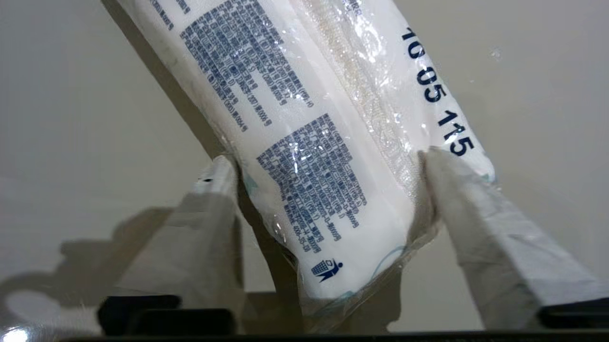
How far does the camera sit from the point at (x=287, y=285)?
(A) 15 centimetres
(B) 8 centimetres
(A)
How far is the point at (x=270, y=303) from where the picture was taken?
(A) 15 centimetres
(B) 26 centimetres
(A)
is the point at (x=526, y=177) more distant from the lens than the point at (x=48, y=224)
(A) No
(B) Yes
(B)
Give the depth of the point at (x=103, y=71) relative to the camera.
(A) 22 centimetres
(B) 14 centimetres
(B)
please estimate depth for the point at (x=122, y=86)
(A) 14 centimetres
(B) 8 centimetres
(A)
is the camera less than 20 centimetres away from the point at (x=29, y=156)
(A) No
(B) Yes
(B)
